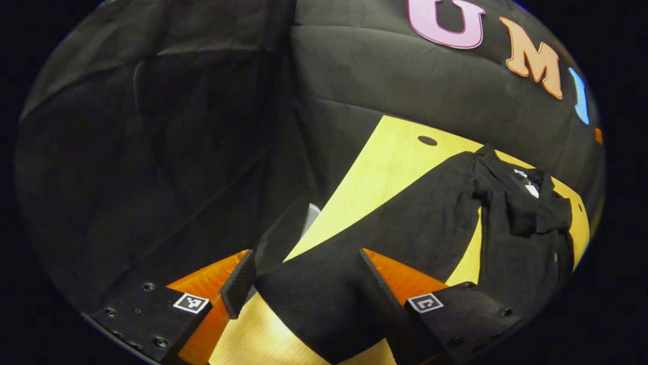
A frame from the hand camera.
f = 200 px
The spot at column 356, row 224 sits 20.1 centimetres from the camera.
The z-distance from the camera to the spot at column 201, row 65 is 26.2 centimetres.
In camera coordinates, the spot at column 459, row 266 has a depth of 16.0 centimetres.
The estimated depth of the spot at column 169, row 179 from the camera is 27.9 centimetres.
